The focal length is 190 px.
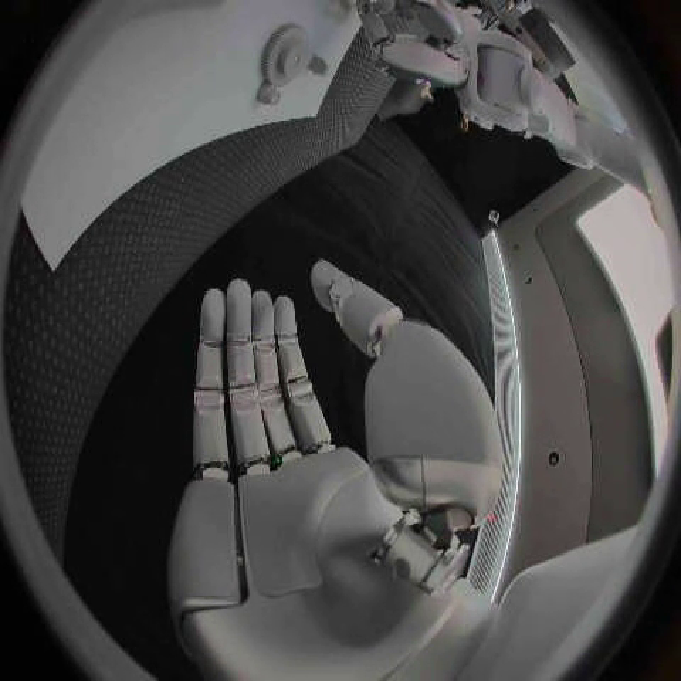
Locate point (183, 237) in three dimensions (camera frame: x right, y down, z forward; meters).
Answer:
(-0.186, -0.101, 0.179)

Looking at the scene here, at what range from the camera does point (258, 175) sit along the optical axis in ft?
0.813

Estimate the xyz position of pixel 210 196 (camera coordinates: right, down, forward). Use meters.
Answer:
(-0.154, -0.143, 0.182)

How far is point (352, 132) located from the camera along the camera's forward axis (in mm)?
461

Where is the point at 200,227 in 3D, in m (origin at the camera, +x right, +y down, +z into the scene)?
(-0.178, -0.120, 0.201)

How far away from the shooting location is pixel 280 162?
27.6cm

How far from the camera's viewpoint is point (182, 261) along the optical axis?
201 millimetres

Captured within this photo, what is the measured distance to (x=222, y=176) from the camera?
178 millimetres

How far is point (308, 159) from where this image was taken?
1.193 feet

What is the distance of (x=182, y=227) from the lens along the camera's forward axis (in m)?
0.167

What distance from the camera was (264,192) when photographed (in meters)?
0.300

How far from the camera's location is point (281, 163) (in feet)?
0.927
